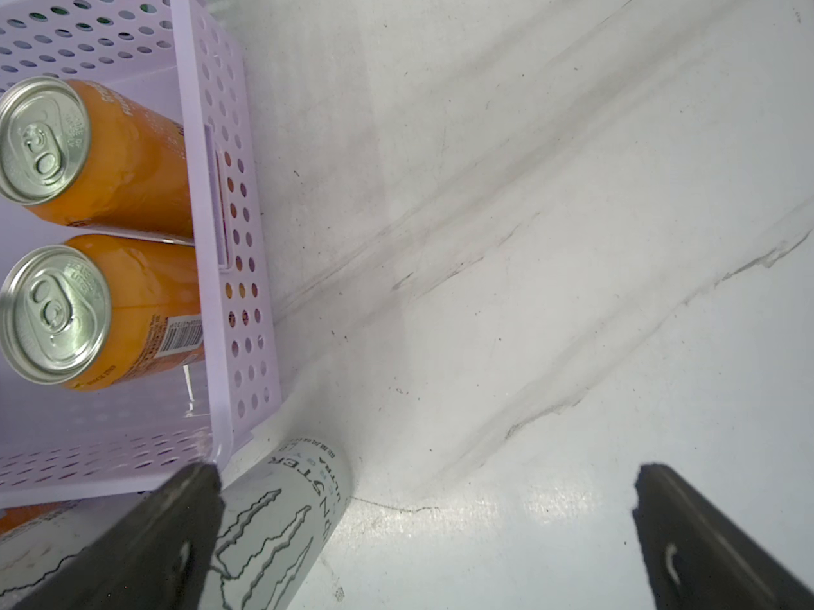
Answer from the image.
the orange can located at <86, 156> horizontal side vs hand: left
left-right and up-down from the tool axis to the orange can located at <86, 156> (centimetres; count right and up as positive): (-14.9, 3.5)
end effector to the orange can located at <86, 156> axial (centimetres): 11.8
